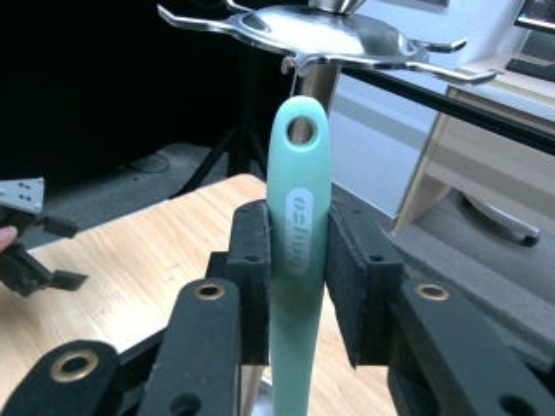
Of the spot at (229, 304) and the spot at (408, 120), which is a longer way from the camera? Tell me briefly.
I think the spot at (408, 120).
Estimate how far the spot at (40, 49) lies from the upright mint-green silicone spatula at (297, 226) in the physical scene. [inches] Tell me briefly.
The distance is about 60.2 inches.
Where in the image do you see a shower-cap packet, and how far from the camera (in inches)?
I can't see the shower-cap packet here.
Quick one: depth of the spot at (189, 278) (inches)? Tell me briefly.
Maybe 21.7 inches.
